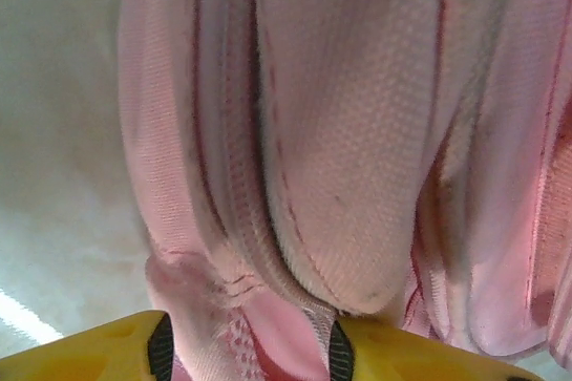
<question>Say whether the bag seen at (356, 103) is left of the gripper. Return a boolean.</question>
<answer>False</answer>
<question>Along the gripper's own up/down axis, how far is the bag from the gripper's pointing line?</question>
<answer>Up: 53 millimeters.</answer>
